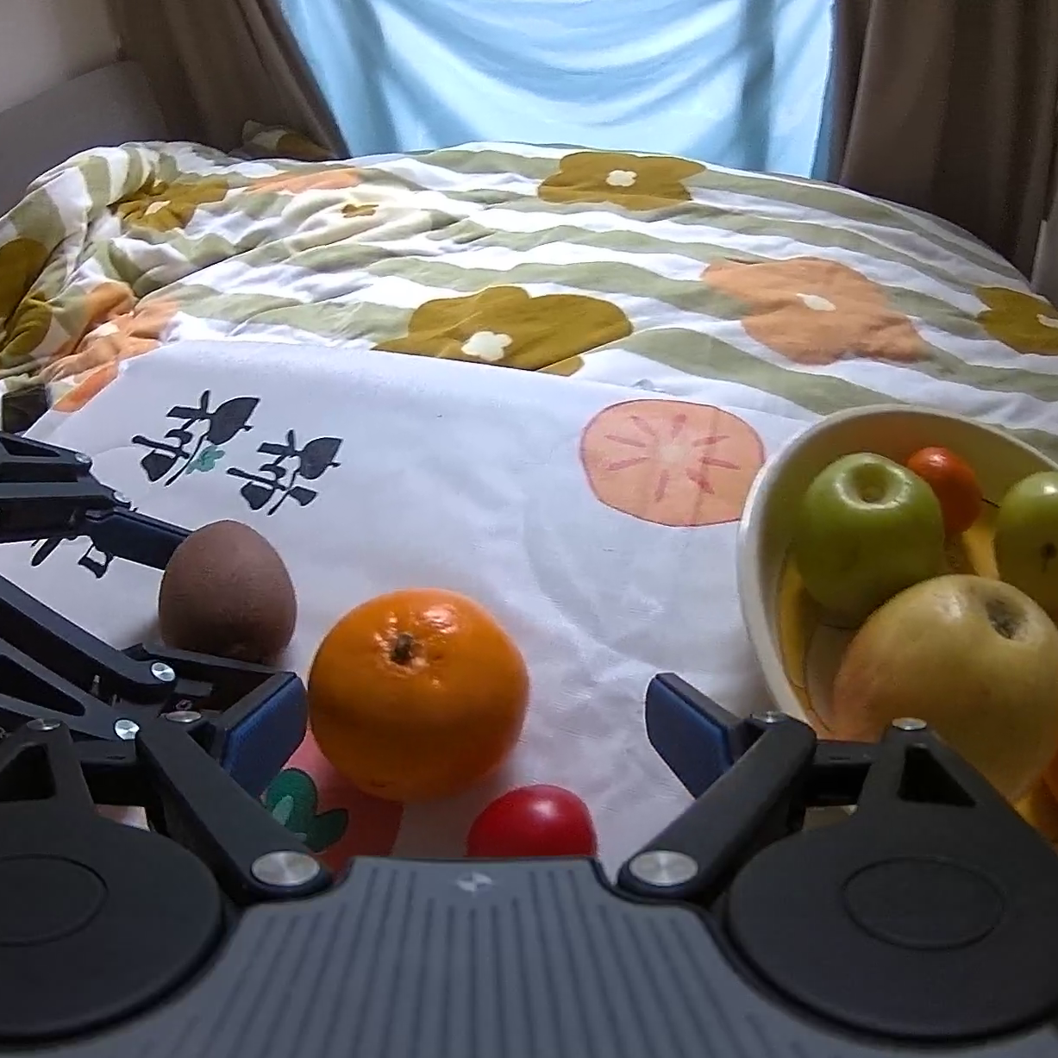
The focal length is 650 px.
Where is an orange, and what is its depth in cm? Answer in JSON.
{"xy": [417, 686], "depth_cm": 15.3}
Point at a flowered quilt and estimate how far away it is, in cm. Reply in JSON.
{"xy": [772, 293], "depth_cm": 68.3}
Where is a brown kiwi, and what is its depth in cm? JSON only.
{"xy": [226, 601], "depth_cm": 19.6}
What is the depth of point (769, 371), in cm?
58.7
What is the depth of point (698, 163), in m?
0.958
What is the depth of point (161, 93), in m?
1.258
